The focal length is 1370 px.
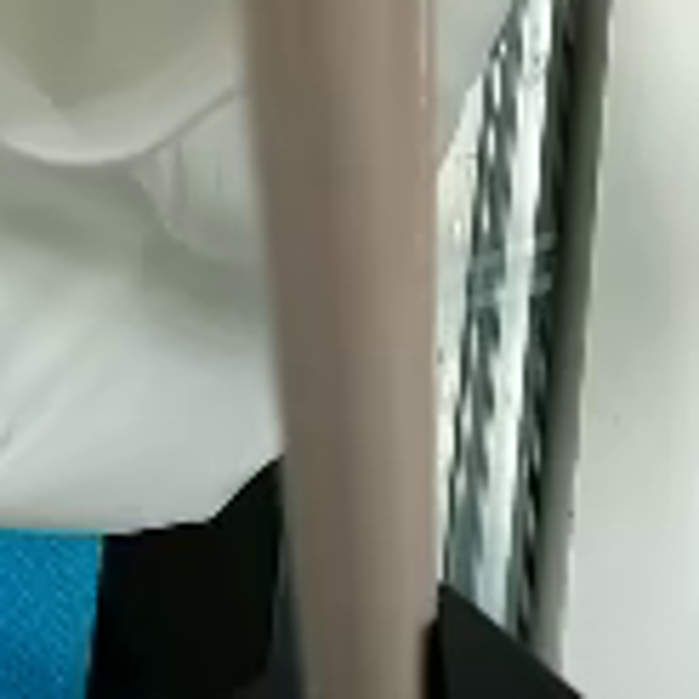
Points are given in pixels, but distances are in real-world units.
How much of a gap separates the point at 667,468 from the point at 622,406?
0.066 ft

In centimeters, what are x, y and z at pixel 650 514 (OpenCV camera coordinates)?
(7.6, 4.1, 34.0)

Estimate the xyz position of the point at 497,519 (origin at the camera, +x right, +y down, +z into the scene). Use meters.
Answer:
(0.036, 0.041, 0.330)

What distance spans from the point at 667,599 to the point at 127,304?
0.509ft

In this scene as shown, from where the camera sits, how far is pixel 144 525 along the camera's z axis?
0.287 m

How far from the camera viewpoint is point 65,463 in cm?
27.5

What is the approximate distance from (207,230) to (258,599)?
95 millimetres

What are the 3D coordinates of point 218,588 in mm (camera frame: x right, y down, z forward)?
(-30, 54, 309)

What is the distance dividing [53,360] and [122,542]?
51 millimetres

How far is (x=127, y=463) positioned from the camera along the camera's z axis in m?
0.282

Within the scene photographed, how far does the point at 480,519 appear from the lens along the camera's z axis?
0.329 metres

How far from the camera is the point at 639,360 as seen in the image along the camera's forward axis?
0.345m

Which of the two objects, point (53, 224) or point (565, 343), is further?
point (565, 343)

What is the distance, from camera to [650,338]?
0.347 meters

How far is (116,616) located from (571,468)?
4.59 inches

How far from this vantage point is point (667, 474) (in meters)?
0.343

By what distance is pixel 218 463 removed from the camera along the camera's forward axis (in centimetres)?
29.3

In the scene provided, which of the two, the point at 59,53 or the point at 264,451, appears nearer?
the point at 59,53

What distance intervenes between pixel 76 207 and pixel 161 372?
0.039 meters

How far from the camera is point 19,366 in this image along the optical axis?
0.270 meters
